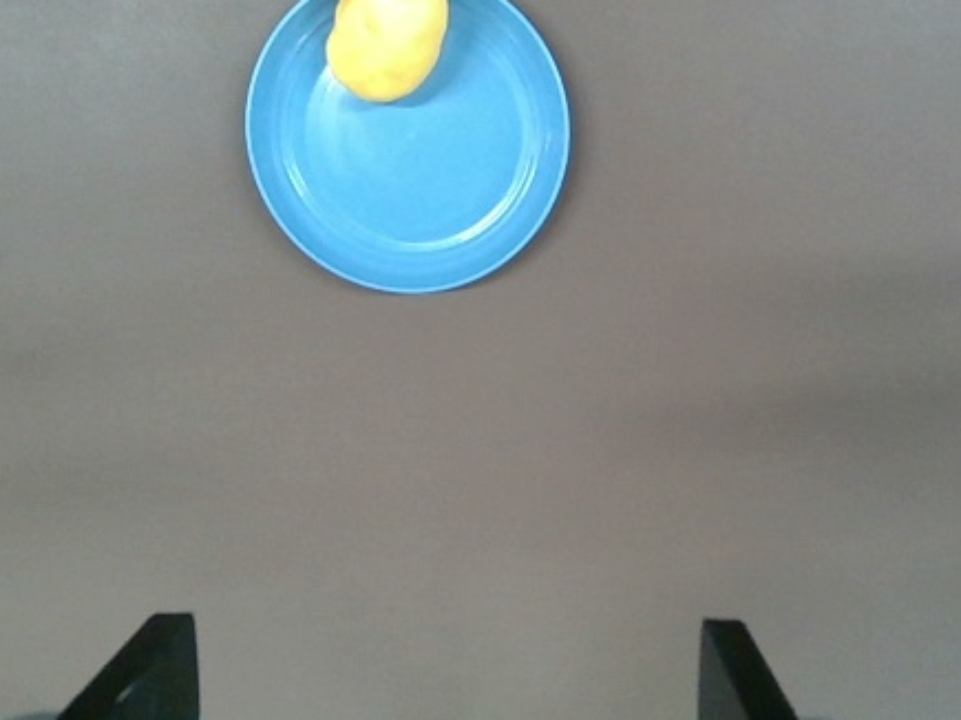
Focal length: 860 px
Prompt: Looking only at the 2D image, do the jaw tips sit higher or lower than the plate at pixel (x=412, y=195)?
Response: lower

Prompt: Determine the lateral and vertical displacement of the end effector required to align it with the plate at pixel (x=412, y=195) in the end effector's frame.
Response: left 5.1 centimeters, up 9.8 centimeters

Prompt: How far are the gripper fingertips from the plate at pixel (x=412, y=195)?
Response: 41.5 centimeters

